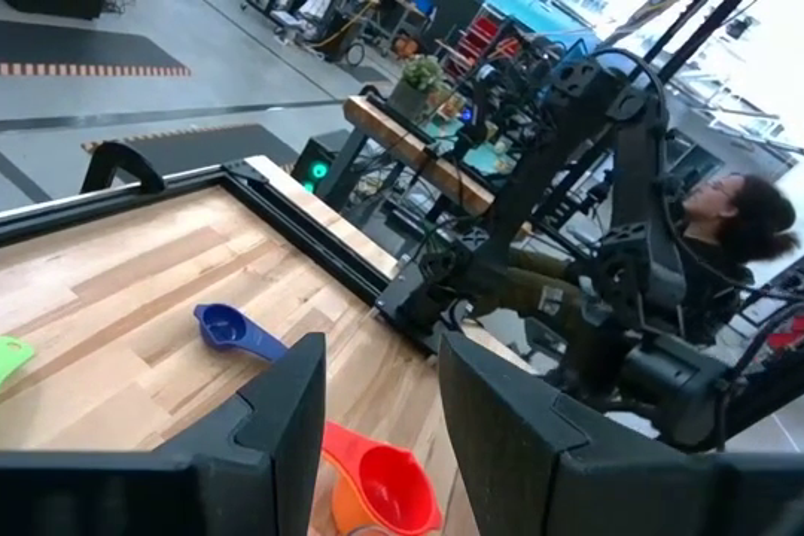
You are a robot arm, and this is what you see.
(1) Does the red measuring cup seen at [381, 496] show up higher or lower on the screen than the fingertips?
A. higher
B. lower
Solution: B
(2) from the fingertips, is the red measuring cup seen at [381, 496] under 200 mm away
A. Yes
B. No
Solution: B
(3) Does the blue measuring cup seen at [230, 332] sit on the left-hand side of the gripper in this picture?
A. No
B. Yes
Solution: B
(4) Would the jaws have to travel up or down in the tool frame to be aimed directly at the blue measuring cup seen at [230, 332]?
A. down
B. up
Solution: A
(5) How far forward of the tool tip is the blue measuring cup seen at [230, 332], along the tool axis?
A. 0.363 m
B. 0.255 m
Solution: A
